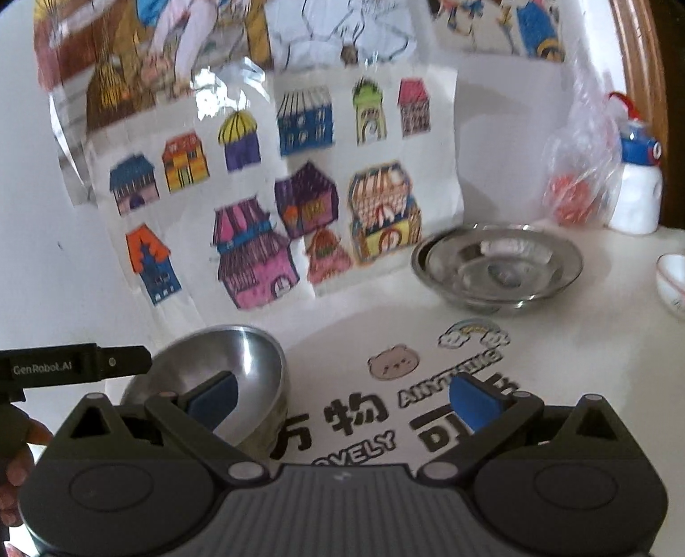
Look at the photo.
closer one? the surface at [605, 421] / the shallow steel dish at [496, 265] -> It's the surface at [605, 421].
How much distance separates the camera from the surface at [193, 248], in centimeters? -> 29 cm from the camera.
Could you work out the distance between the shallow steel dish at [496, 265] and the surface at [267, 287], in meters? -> Estimated: 0.24 m.
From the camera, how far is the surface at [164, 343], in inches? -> About 12 in from the camera.
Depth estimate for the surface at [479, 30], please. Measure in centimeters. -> About 28 cm from the camera.
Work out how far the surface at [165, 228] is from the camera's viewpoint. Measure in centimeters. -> Depth: 28 cm.
